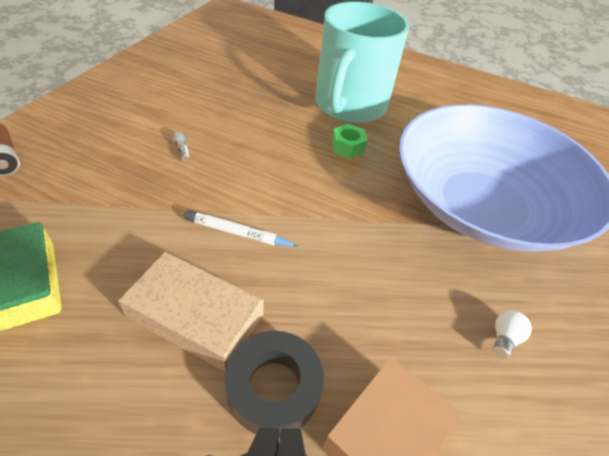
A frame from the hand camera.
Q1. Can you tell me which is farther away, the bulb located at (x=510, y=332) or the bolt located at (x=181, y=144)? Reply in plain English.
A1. Of the bulb located at (x=510, y=332) and the bolt located at (x=181, y=144), the more remote from the camera is the bolt.

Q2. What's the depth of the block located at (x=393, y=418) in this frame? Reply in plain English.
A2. The estimated depth of the block located at (x=393, y=418) from the camera is 0.245 m.

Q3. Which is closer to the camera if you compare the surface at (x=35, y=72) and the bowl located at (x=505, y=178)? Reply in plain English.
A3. Measured from the camera, the closer of the surface at (x=35, y=72) and the bowl located at (x=505, y=178) is the bowl located at (x=505, y=178).

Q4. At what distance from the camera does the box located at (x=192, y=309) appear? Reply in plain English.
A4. Along the camera's viewing axis, the box located at (x=192, y=309) is 0.283 m out.

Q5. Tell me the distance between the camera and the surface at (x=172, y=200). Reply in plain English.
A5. Looking through the camera, the surface at (x=172, y=200) is about 0.378 m away.

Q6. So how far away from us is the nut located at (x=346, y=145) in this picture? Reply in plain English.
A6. The nut located at (x=346, y=145) appears at a camera distance of 0.428 m.

